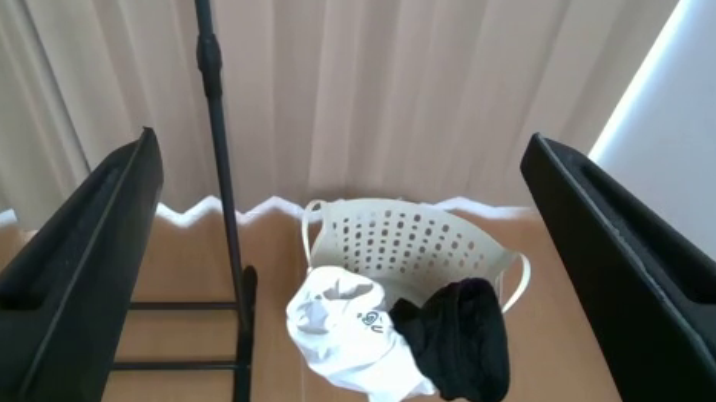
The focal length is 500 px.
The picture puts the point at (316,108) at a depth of 1.24 m.
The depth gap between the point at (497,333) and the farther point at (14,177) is 0.32 m.
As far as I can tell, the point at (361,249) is 1.29 m from the camera.
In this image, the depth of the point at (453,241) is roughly 1.23 m.
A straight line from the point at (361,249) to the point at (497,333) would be 0.45 m long.
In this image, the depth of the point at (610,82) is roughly 1.33 m.
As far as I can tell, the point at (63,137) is 1.15 m from the camera.
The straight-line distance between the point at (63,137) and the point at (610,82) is 1.39 m.
